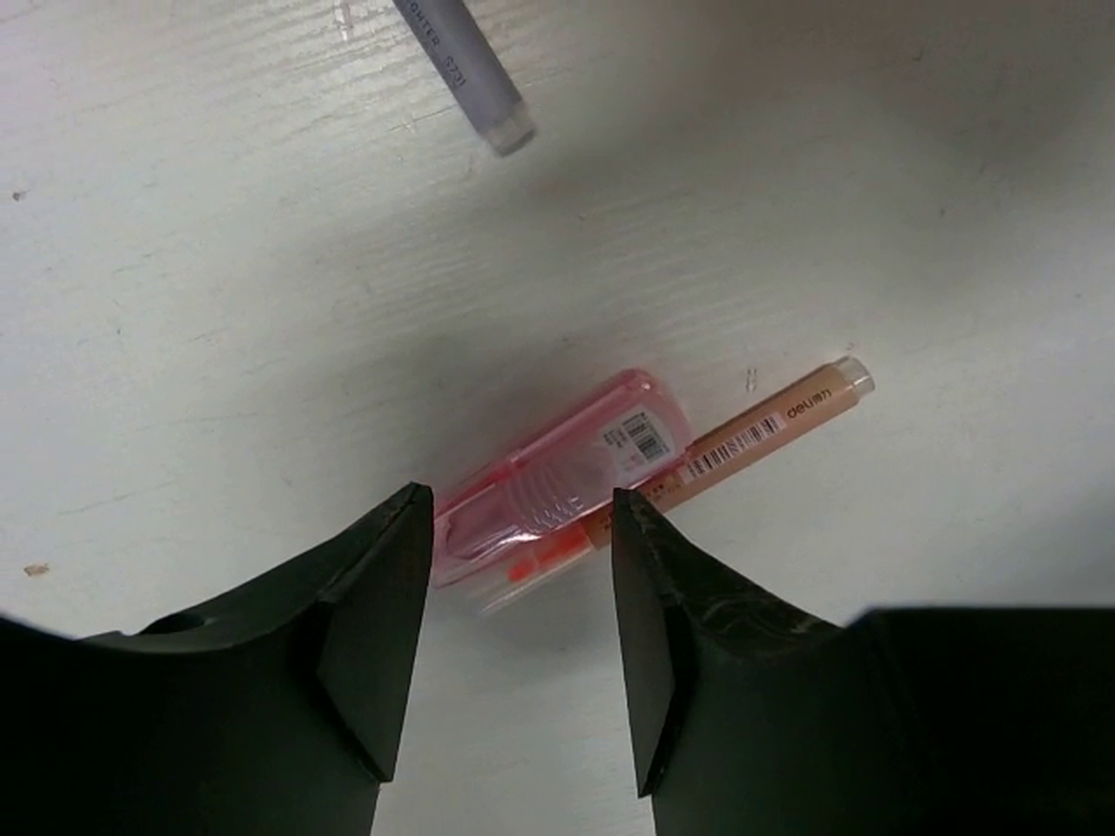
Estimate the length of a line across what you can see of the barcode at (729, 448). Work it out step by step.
Physical span ≈ 2.9 cm
Edges: (685, 475), (783, 418)
Apparent span = sqrt((783 - 685)^2 + (475 - 418)^2) = 113 px
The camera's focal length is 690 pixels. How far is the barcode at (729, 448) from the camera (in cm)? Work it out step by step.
Distance = focal length * physical span / apparent span = 690 * 2.9 / 113 = 17.7 cm
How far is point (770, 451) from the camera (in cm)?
17.9
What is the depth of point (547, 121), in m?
0.146
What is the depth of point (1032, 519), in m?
0.197
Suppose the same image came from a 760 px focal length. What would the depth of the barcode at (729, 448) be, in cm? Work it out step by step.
Distance = focal length * physical span / apparent span = 760 * 2.9 / 113 = 19.5 cm
